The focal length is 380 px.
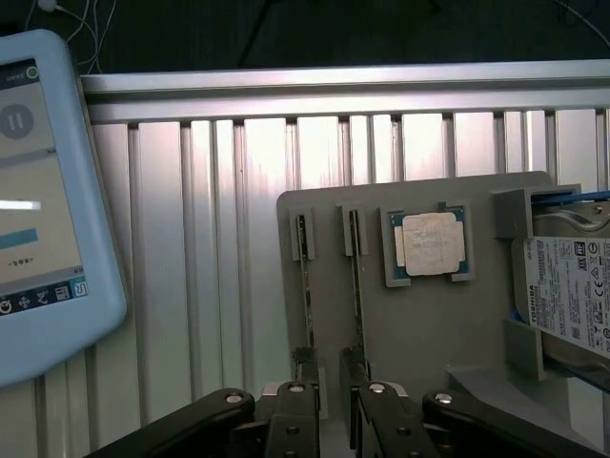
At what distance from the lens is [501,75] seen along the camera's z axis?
0.937 ft

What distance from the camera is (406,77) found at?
28.6 centimetres

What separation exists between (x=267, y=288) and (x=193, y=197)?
8.9 centimetres

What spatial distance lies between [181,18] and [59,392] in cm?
115.7

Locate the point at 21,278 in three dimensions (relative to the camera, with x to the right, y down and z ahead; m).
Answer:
(-0.190, 0.030, 0.250)

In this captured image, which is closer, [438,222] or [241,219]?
[438,222]

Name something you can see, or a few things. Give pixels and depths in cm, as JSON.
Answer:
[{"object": "silver processor chip", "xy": [431, 244], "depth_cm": 26.4}, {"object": "gray tray", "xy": [429, 330], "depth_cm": 27.8}]

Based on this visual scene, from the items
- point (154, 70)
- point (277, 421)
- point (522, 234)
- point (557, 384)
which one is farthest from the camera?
point (154, 70)

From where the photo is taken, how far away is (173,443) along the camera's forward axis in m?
0.082

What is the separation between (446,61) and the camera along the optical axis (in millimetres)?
1121

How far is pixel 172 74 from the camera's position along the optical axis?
283 millimetres

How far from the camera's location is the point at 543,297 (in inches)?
9.37

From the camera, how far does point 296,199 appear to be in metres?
0.278

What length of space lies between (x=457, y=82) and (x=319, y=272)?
0.179 metres

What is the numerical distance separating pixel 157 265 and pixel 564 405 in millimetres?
327

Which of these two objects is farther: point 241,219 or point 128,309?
point 241,219

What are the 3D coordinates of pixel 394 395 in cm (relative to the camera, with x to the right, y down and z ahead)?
(2.5, 4.5, 10.3)

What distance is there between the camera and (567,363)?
0.731 feet
